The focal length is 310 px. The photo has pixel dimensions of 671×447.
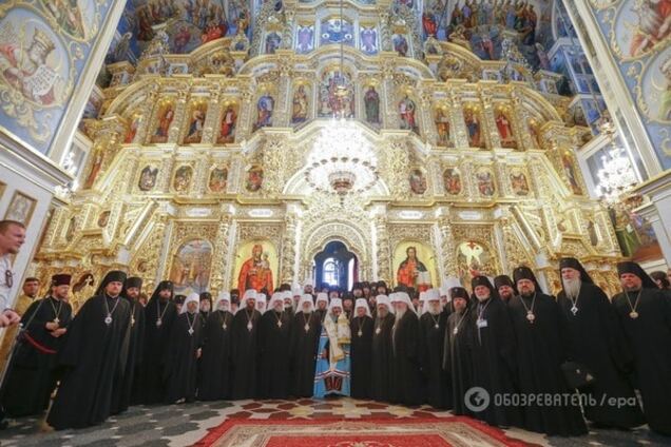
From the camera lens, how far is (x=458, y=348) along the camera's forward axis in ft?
14.3

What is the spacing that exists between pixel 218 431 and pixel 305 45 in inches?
644

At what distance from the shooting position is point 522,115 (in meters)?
14.1

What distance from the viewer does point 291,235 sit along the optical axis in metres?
11.0

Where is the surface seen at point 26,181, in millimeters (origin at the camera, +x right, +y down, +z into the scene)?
(-3854, -520, 3922)

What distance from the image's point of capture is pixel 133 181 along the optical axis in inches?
477

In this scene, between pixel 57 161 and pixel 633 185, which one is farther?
pixel 633 185

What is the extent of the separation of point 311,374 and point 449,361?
2.47 meters

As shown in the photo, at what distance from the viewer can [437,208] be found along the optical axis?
11.6 m

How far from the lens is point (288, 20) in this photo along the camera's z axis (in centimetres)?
1576

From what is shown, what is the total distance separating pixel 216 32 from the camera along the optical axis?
17.2 meters

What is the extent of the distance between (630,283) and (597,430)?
66.7 inches

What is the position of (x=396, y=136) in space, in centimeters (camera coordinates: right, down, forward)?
(248, -356, 1286)

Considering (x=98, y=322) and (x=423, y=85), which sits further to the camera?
(x=423, y=85)

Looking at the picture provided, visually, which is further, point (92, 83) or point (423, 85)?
point (423, 85)

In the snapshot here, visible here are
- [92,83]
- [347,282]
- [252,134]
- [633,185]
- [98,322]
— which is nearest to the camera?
[98,322]

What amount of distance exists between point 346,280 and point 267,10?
1481cm

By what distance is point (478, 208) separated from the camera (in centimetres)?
1187

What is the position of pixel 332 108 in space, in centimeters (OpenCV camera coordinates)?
(-12, -508, 1381)

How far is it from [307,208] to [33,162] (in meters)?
8.28

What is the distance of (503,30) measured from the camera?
1734 centimetres

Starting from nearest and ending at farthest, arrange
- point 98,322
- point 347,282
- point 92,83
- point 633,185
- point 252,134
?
point 98,322, point 92,83, point 633,185, point 252,134, point 347,282

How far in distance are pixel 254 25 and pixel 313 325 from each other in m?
16.7
